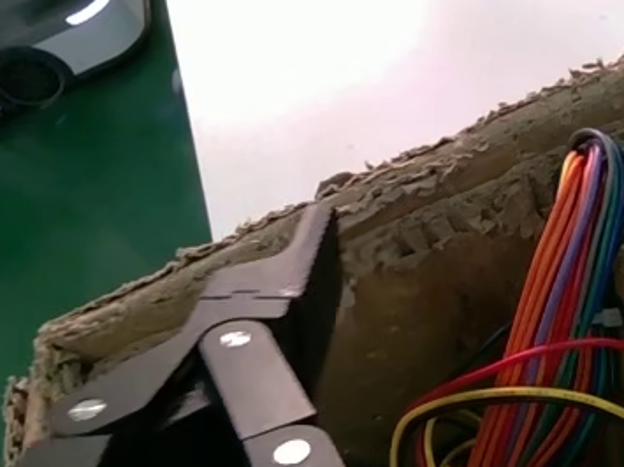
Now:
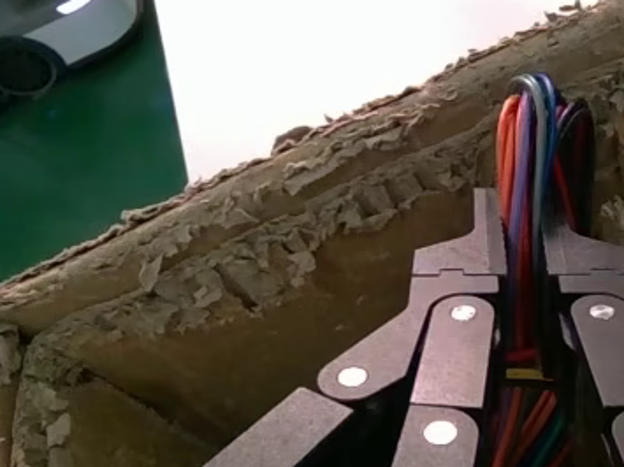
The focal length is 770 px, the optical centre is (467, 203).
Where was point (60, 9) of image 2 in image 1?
[69, 20]
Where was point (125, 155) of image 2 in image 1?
[132, 165]
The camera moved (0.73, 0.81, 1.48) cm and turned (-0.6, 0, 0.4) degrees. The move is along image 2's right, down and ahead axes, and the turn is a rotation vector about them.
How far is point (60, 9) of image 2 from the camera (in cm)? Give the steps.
In image 1: (69, 20)
Lens distortion: small
With the camera's turn undone = (69, 20) rotated by (0.6, 0, -0.4) degrees = (67, 14)
Shift in x = 67 − 60 = 7 px, too small to triangulate
Depth by eye ≈ 168.9 cm
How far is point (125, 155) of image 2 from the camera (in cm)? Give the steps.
In image 1: (132, 165)
Lens distortion: small
With the camera's turn undone = (132, 165) rotated by (0.6, 0, -0.4) degrees = (132, 159)
Shift in x = 132 − 125 = 7 px, too small to triangulate
Depth by eye ≈ 162.4 cm
